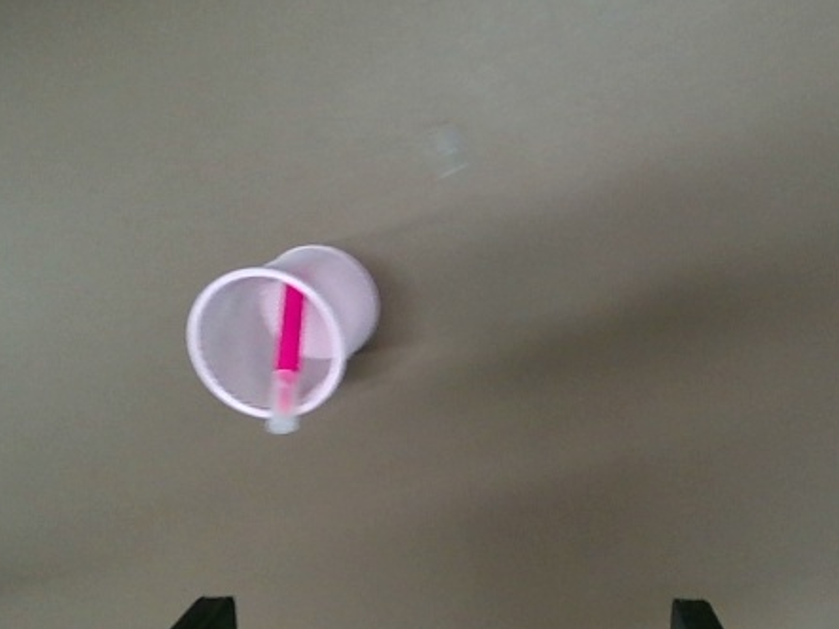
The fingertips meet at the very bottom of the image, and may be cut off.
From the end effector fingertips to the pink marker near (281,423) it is 279 mm.
